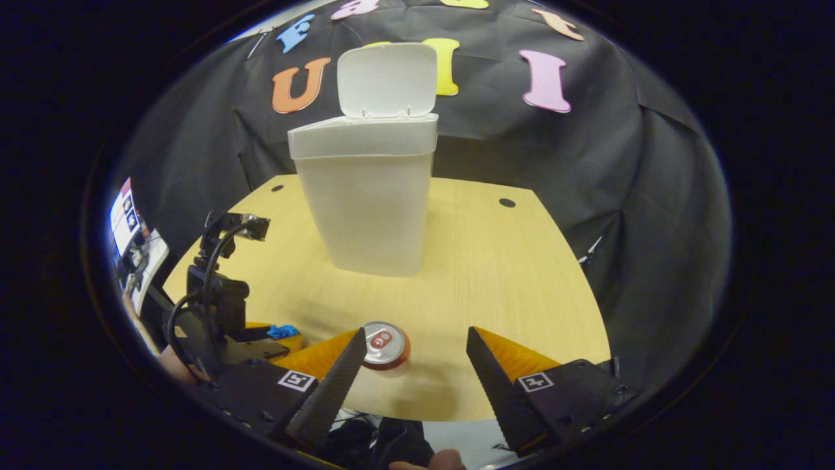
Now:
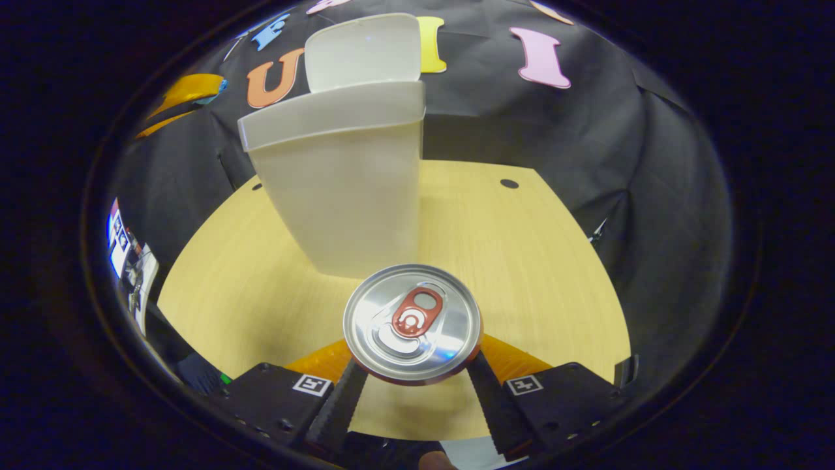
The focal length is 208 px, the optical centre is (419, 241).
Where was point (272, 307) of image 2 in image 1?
[290, 294]
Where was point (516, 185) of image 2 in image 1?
[514, 204]
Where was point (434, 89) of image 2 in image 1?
[446, 113]
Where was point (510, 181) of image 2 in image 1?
[508, 200]
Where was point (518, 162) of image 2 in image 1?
[518, 183]
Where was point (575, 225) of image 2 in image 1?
[564, 244]
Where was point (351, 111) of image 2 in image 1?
[386, 143]
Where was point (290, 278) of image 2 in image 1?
[310, 270]
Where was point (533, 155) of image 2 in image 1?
[531, 177]
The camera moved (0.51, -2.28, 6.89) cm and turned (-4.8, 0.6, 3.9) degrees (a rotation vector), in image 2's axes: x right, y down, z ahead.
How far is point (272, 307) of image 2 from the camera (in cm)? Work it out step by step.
Match in image 1: (290, 294)
Lens distortion: too large to triangulate
Estimated depth ≈ 26.3 cm
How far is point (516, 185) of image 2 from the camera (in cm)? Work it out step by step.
Match in image 1: (514, 204)
Lens distortion: too large to triangulate
Estimated depth ≈ 52.1 cm
